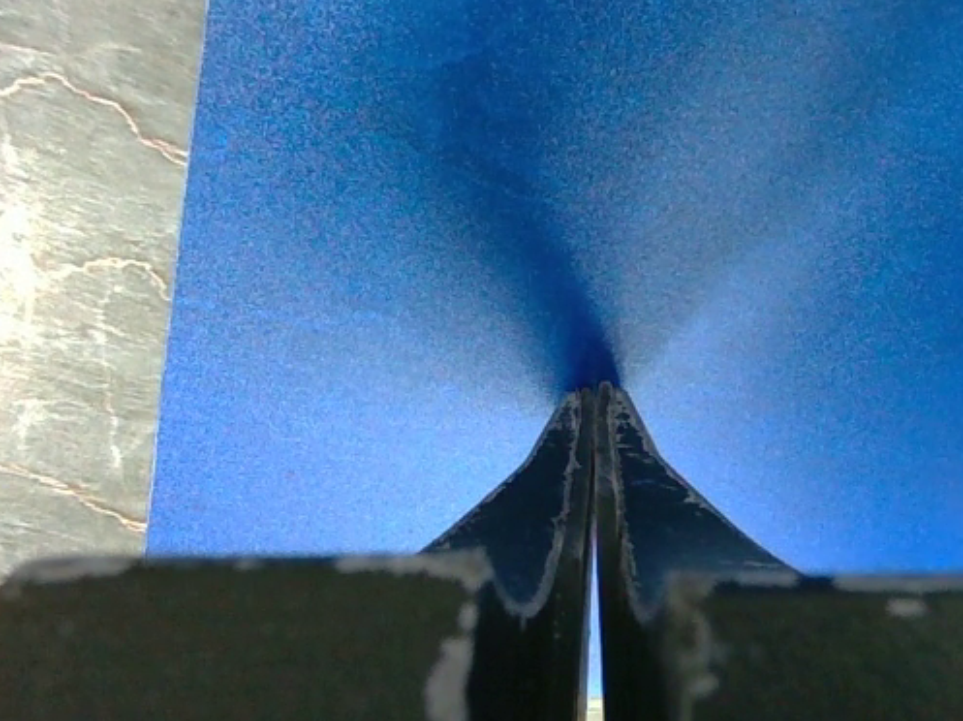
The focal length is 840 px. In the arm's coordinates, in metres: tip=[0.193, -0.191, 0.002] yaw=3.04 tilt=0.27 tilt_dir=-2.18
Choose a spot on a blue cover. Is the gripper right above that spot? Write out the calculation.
Blue cover: pixel (896, 126)
Where the gripper would land: (593, 407)
Gap right in the image ≈ 0.045 m
Gap up in the image ≈ 0.051 m
Image right, in the arm's axes = (cos(yaw), sin(yaw)) = (cos(3.04), sin(3.04)) = (-0.995, 0.101)
Image up, in the arm's axes = (-sin(yaw), cos(yaw)) = (-0.101, -0.995)
Move = gap right · image right + gap up · image up = 0.045 · (-0.995, 0.101) + 0.051 · (-0.101, -0.995) = (-0.050, -0.046) m
Goal = tip + move = (0.193, -0.191) + (-0.050, -0.046) = (0.143, -0.237) m
Distance to move = √((-0.050)² + (-0.046)²) = 0.068 m
Lined up (within 0.02 m)? 0.068 ≥ 0.02, so no
